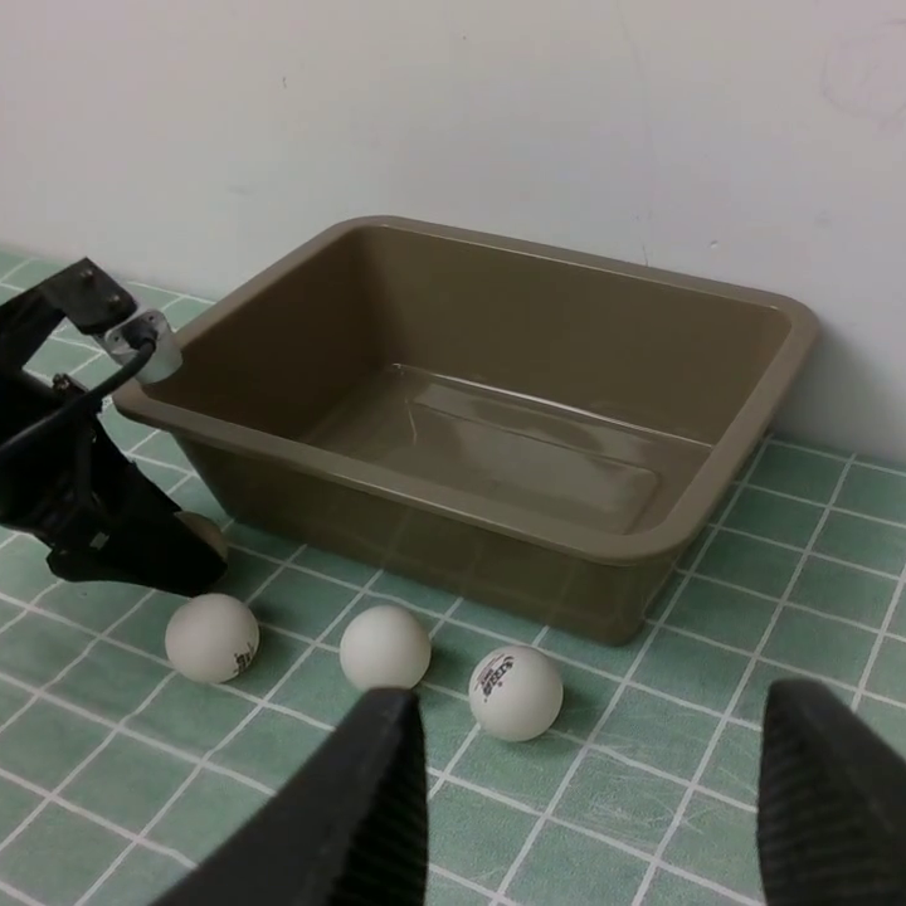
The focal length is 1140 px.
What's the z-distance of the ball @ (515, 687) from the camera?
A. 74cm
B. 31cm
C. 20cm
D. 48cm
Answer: D. 48cm
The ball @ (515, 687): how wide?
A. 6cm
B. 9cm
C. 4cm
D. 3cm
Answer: C. 4cm
